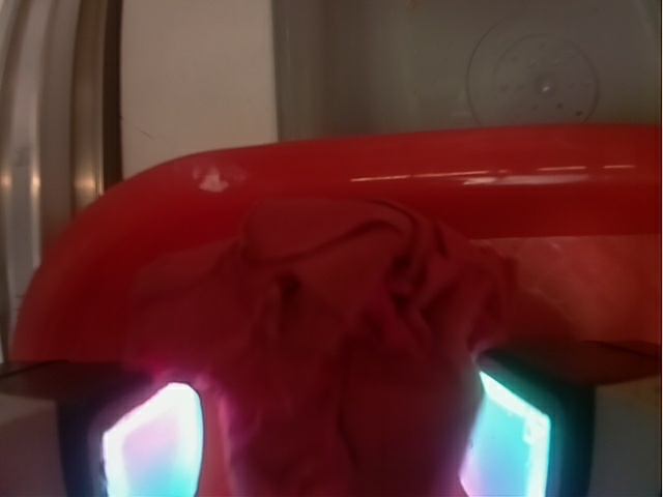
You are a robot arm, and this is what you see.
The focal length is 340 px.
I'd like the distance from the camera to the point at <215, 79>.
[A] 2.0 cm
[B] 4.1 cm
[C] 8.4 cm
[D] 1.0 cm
C
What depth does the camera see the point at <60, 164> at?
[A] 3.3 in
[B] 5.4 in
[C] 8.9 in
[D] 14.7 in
A
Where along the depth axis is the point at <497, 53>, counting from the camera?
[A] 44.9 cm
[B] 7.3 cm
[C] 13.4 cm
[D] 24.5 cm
B
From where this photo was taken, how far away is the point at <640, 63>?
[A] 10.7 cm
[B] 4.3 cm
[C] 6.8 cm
C
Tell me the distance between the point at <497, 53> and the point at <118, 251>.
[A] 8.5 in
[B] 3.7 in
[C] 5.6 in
B
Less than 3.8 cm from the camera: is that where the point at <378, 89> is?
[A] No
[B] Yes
A
